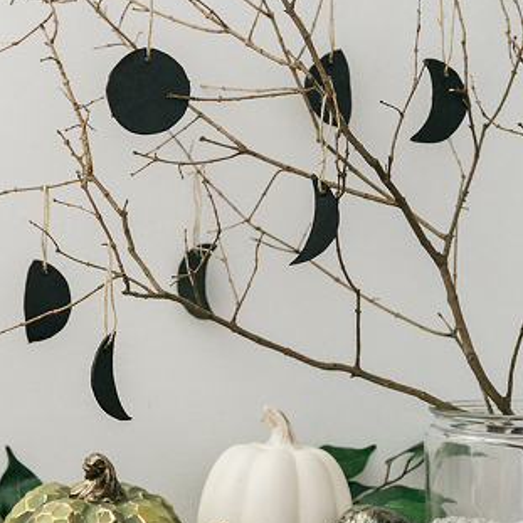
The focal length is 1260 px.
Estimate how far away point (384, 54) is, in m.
1.21
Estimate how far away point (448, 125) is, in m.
1.19
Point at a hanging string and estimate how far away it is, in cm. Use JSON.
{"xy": [110, 300], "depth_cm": 119.8}
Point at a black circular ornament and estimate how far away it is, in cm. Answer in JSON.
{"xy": [148, 91], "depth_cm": 114.2}
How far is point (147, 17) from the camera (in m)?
1.20
